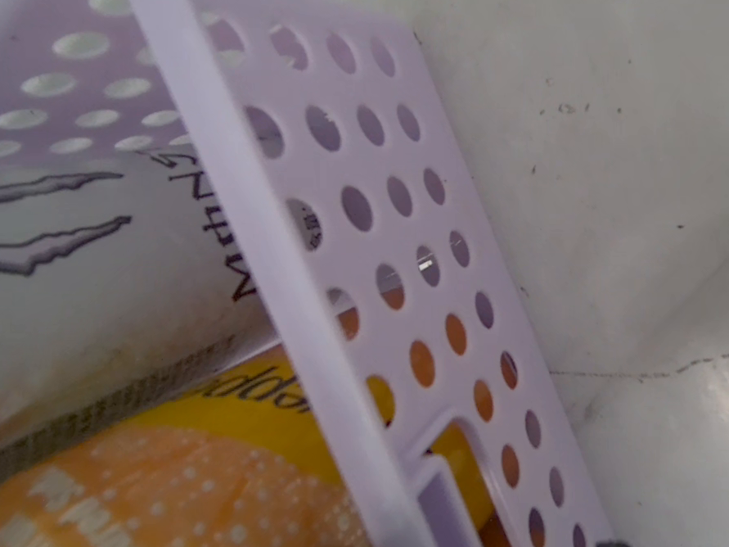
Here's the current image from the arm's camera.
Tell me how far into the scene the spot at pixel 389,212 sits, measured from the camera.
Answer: 10.7 cm
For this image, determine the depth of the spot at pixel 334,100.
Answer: 10.7 cm
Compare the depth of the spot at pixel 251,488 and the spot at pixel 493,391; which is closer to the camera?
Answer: The spot at pixel 251,488
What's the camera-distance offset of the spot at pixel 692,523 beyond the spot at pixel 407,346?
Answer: 3.5 cm
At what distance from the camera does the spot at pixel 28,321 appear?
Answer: 10.7 cm
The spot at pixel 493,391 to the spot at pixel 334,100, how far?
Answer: 6.5 cm
